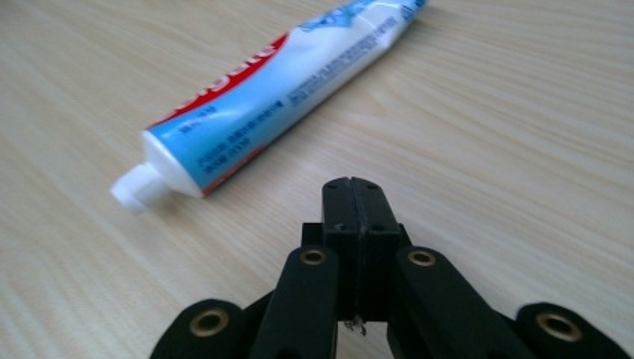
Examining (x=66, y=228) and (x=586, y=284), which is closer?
(x=586, y=284)

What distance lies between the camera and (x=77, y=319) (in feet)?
0.434

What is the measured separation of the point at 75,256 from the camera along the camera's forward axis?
0.147 meters

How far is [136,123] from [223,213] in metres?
0.085

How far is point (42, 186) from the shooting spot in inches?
6.68

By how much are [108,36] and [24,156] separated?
106 mm

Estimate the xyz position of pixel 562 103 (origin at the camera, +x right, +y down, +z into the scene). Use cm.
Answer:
(12.8, -3.9, 16.7)

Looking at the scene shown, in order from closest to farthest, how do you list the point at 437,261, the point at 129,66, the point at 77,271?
the point at 437,261 → the point at 77,271 → the point at 129,66

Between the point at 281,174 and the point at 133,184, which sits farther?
the point at 281,174

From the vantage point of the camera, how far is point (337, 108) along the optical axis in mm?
179

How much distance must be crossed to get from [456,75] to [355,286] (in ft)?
0.501

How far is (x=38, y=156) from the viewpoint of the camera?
0.181 metres

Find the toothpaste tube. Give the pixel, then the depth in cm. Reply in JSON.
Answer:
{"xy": [275, 97], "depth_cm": 15.0}

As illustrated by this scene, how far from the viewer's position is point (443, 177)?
0.152 metres

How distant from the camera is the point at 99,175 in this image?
0.558ft

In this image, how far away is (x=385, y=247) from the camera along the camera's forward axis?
75mm

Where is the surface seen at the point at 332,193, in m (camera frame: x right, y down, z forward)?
(0.005, 0.004, 0.094)

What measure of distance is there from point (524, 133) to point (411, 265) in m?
0.131
